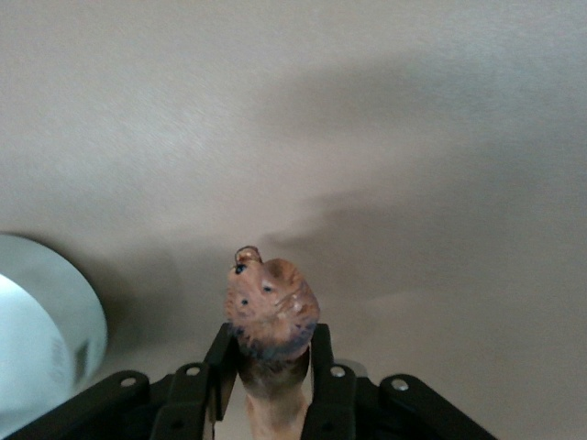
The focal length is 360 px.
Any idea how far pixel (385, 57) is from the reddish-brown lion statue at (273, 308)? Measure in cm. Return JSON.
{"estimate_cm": 14.0}
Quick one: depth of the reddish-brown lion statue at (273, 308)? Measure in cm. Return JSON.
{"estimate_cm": 10.9}
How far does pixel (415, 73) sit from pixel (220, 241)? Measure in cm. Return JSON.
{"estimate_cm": 13.9}
